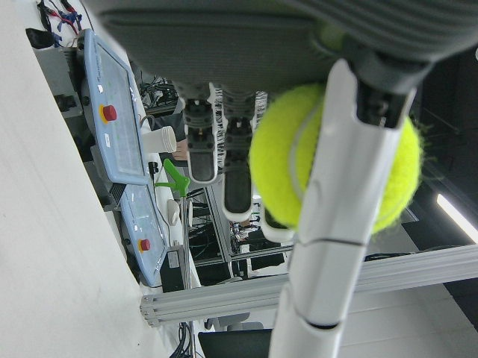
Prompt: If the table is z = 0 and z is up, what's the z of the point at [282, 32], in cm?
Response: 29.1 cm

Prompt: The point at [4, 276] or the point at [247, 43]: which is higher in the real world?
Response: the point at [247, 43]

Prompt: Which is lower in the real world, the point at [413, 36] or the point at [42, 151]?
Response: the point at [42, 151]

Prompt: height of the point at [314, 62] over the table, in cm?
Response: 29.8 cm

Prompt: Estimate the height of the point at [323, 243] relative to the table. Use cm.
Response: 29.3 cm

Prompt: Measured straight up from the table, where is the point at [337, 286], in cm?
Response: 29.4 cm

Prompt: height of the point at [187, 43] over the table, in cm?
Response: 26.9 cm

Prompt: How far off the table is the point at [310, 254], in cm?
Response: 28.9 cm

